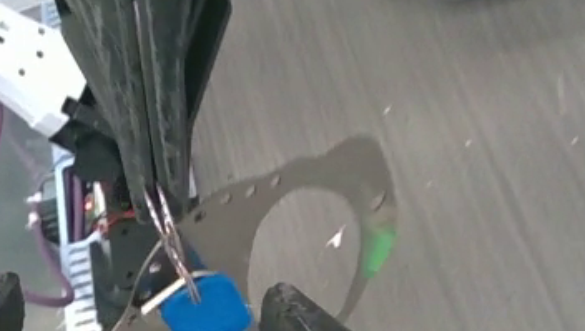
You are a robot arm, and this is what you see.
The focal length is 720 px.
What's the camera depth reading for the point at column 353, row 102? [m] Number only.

0.631

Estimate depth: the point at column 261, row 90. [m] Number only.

0.653

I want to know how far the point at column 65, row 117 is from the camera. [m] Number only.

0.475

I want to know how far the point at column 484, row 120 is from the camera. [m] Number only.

0.604

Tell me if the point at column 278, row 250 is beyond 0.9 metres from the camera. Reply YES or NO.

NO.

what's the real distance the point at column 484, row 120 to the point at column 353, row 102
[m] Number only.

0.103

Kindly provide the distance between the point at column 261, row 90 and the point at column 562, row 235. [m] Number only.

0.266

